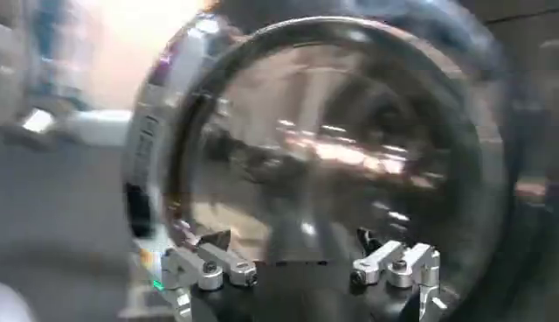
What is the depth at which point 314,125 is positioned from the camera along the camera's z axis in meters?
0.215

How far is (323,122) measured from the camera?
0.703 feet

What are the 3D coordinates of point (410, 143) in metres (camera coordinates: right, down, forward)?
(0.092, -0.015, 0.201)

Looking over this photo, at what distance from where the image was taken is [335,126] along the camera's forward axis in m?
0.214

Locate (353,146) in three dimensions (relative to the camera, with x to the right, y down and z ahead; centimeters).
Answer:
(5.4, -1.4, 21.3)

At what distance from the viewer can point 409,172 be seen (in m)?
0.202

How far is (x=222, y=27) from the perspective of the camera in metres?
0.181

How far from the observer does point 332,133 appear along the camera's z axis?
21.5 cm

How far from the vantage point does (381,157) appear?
208mm

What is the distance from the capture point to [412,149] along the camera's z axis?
0.660ft

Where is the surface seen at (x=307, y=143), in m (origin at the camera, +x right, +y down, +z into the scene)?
(0.019, -0.017, 0.216)

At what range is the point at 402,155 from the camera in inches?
8.04
